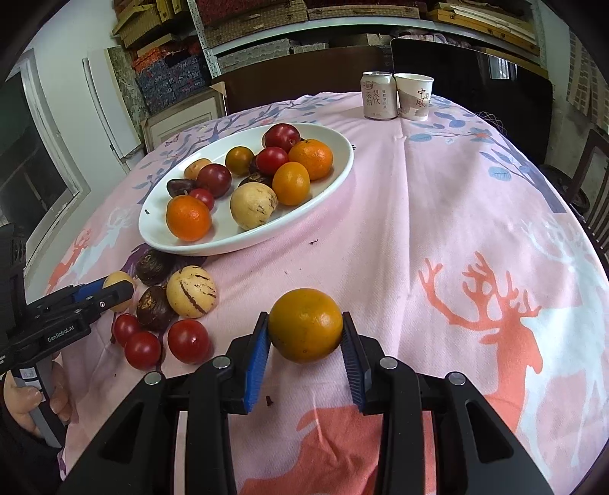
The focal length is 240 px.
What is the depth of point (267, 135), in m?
0.232
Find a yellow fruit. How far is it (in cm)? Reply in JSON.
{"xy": [118, 283], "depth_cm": 16.4}
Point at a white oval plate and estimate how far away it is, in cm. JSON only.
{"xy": [228, 248], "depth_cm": 17.0}
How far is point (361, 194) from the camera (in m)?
0.223
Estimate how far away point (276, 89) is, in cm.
95.7
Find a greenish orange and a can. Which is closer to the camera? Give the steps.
Greenish orange: pixel (305, 324), depth ≈ 9.9 cm
Can: pixel (377, 95), depth ≈ 32.1 cm
Depths: 9.9 < 32.1
Answer: greenish orange
